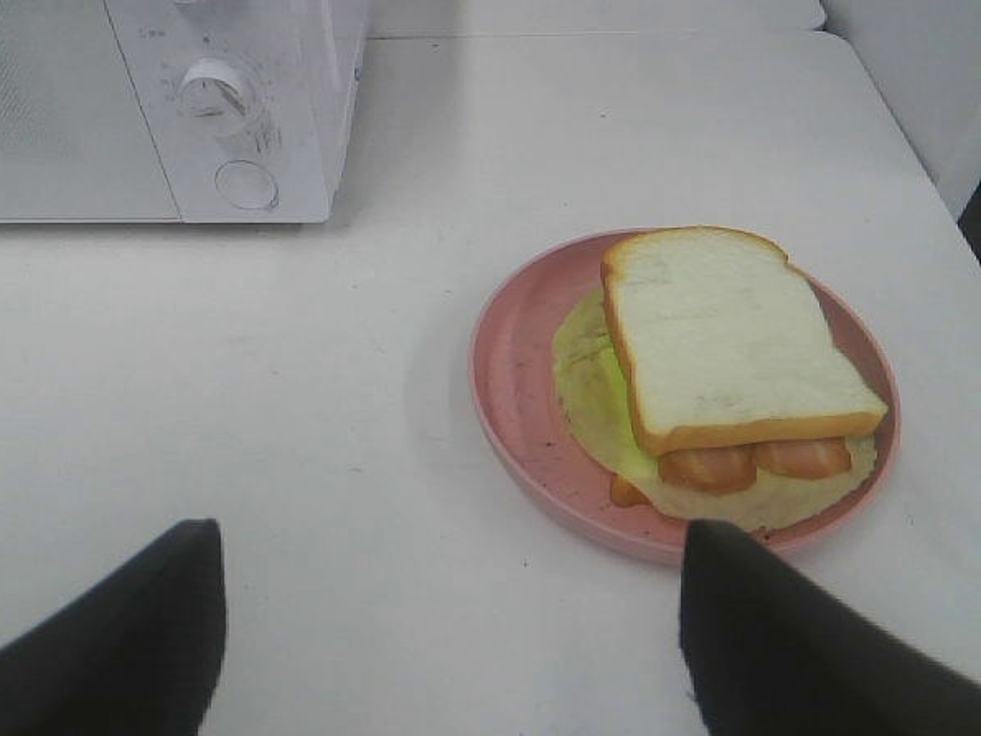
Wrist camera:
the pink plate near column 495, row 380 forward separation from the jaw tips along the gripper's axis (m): 0.307
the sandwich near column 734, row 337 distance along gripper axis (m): 0.274
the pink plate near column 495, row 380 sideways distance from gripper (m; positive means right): +0.029
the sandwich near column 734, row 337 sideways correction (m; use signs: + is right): +0.142
